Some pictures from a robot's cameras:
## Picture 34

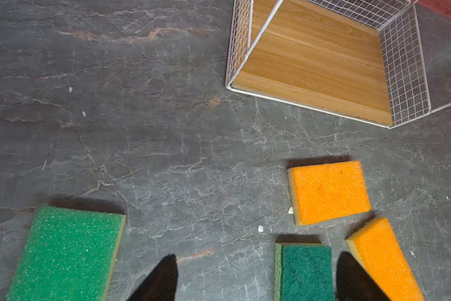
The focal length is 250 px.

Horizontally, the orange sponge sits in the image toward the right.
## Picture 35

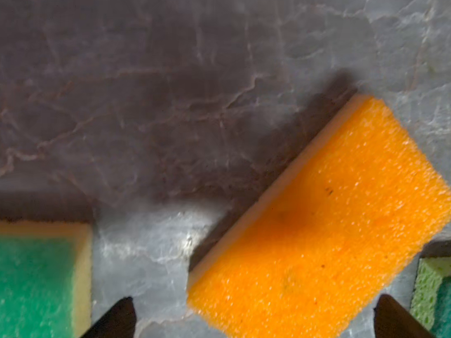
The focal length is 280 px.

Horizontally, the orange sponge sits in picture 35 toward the right.
